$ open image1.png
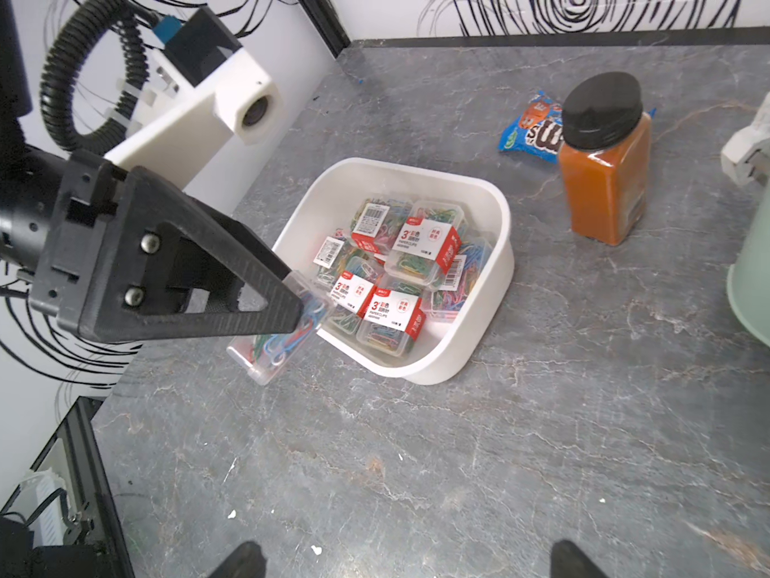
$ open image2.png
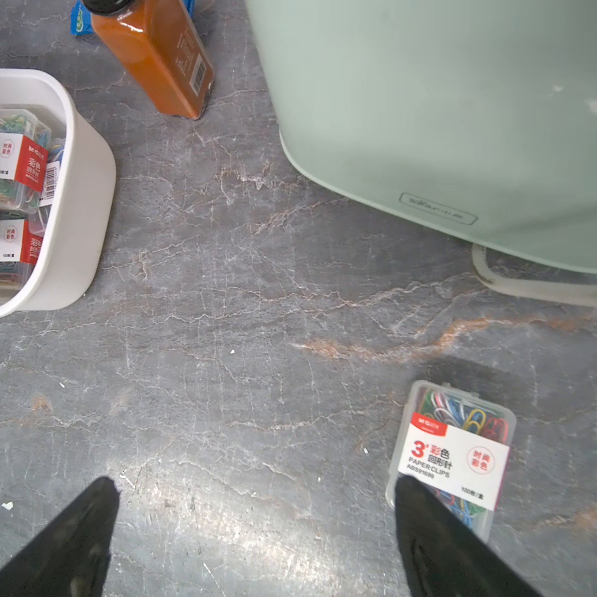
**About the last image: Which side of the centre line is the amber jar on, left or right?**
left

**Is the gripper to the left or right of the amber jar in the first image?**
left

